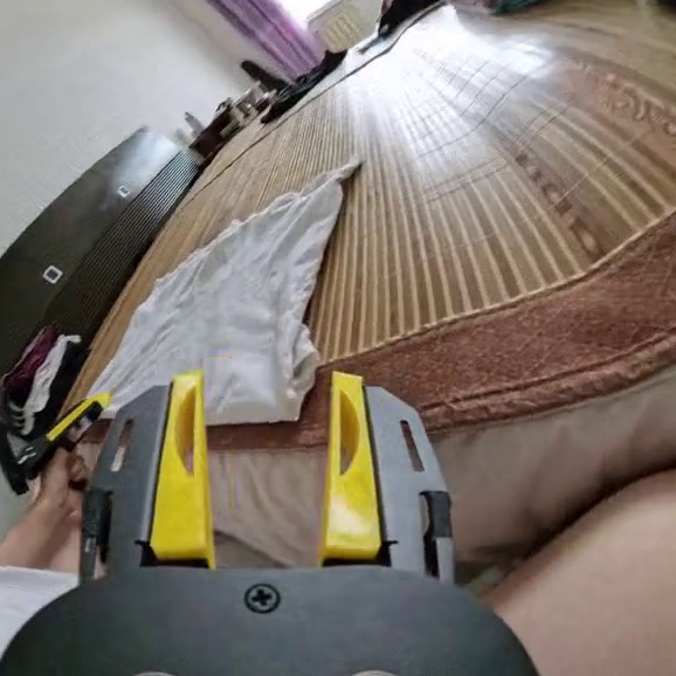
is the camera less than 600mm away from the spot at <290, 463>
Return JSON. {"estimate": true}
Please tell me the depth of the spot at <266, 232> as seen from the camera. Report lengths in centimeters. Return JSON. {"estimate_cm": 50.8}
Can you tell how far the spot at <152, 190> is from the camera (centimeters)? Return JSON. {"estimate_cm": 187.6}
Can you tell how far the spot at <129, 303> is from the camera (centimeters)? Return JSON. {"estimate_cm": 94.0}
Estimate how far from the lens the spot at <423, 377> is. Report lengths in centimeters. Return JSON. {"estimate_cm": 19.6}
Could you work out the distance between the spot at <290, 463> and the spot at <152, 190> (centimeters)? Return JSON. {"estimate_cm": 231.9}
